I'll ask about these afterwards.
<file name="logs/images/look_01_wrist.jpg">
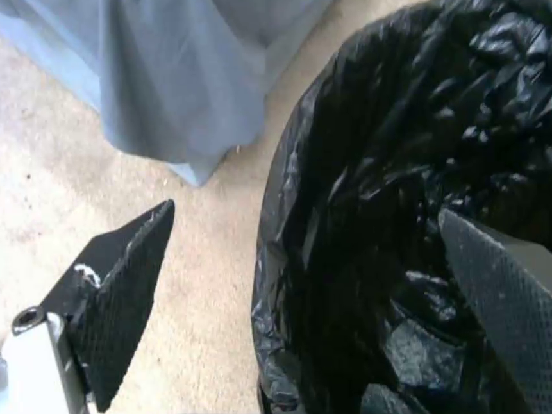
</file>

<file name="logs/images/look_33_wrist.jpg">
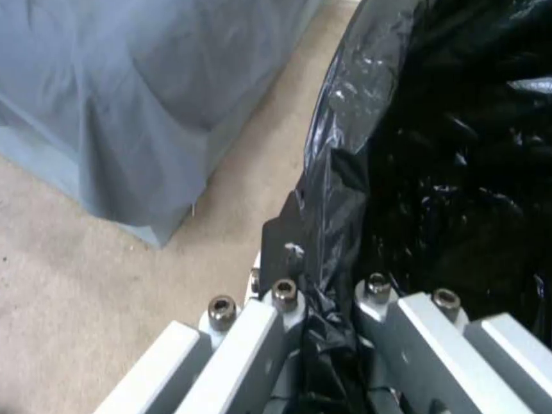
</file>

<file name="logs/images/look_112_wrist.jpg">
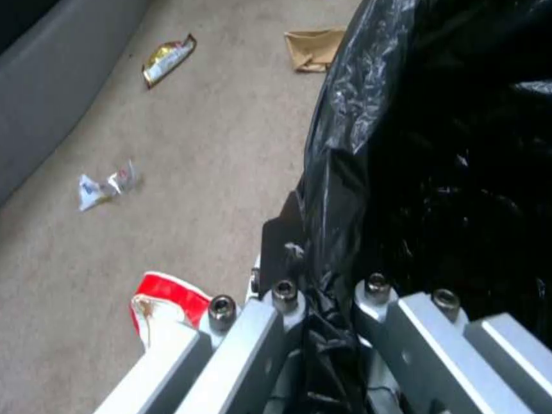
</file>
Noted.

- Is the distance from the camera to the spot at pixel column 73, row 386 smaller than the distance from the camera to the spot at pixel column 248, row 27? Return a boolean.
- true
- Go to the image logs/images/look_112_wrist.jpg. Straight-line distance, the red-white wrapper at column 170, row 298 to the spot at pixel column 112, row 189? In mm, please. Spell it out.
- three hundred two millimetres
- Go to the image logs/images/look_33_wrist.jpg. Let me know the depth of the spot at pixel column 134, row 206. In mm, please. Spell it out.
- four hundred nine millimetres
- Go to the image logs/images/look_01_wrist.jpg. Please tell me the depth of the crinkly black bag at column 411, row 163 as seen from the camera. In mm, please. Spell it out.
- two hundred fifty-four millimetres
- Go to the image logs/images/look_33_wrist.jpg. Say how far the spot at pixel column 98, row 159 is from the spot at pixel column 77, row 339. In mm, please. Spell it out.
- two hundred sixty-three millimetres
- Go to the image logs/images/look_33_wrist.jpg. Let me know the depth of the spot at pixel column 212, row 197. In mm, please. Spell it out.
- six hundred seventeen millimetres
